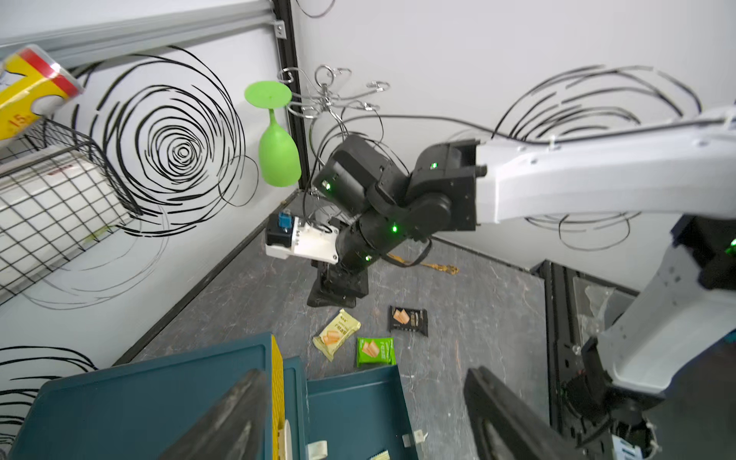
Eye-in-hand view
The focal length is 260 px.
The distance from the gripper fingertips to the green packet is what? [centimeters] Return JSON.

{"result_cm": 42.1}

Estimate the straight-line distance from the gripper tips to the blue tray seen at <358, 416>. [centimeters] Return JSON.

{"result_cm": 40.3}

